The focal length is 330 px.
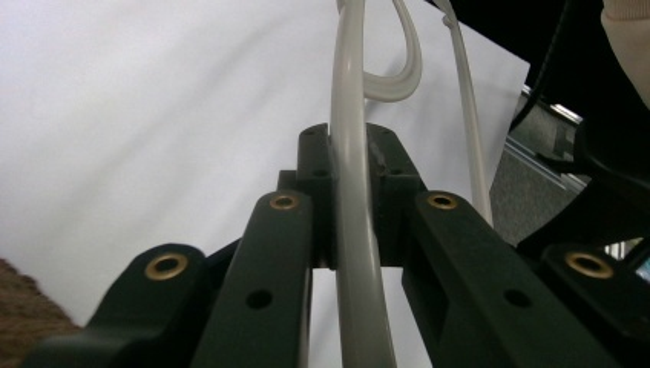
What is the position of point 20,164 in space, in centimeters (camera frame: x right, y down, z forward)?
(-21.3, -1.3, 23.1)

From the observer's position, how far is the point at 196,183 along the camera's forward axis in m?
0.26

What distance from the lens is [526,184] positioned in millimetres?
1365

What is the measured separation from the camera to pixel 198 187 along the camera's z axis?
25.8 cm

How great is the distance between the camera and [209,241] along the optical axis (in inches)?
9.52

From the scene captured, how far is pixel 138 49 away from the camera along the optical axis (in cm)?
30.5

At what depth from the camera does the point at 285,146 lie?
0.30 meters

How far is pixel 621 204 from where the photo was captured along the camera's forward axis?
1.222 ft

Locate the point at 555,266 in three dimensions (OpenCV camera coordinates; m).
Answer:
(0.045, 0.016, 0.064)

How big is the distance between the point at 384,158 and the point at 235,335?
0.209ft

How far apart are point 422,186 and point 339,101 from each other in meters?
0.04

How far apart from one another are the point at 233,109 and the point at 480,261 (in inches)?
10.89

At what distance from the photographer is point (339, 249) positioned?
86 millimetres

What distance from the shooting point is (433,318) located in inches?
2.92

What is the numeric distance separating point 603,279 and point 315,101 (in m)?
0.29

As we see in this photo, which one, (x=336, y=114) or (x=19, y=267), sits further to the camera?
(x=19, y=267)

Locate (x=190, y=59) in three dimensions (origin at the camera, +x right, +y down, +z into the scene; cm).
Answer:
(-12.7, -11.9, 31.5)

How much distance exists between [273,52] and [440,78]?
0.659 ft

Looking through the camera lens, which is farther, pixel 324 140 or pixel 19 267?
pixel 19 267

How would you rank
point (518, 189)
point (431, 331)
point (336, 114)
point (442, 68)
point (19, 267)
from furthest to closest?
point (518, 189) > point (442, 68) > point (19, 267) > point (336, 114) > point (431, 331)

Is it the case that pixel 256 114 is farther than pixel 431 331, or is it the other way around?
pixel 256 114

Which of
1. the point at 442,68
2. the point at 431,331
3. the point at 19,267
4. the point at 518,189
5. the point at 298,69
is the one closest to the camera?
the point at 431,331

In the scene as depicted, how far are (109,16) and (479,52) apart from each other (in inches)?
17.10
